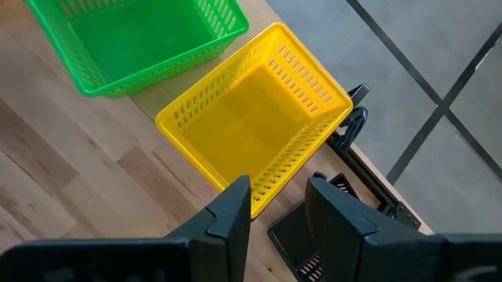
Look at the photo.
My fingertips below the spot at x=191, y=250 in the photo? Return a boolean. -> false
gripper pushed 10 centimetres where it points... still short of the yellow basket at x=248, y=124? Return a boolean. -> true
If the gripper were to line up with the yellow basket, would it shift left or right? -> left
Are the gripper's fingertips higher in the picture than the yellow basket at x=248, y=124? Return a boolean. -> false
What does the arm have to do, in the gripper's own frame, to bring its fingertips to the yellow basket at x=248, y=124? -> left 1.9 centimetres, down 2.4 centimetres and forward 17.3 centimetres
